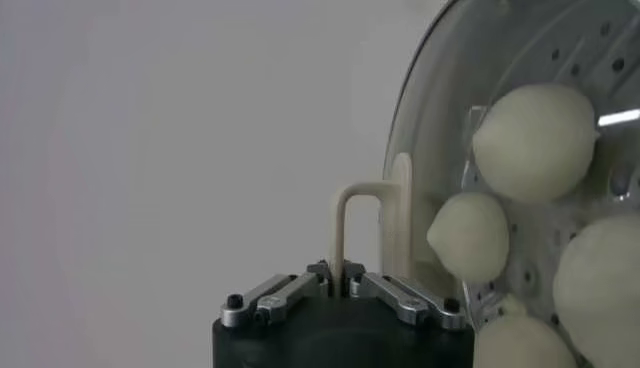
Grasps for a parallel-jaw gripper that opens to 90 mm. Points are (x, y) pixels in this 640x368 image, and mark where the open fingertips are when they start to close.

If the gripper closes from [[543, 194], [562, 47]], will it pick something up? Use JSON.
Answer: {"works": false, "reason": "slips"}

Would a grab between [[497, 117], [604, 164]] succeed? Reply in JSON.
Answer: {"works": true}

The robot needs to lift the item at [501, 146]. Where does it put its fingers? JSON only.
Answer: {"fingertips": [[536, 75], [537, 216]]}

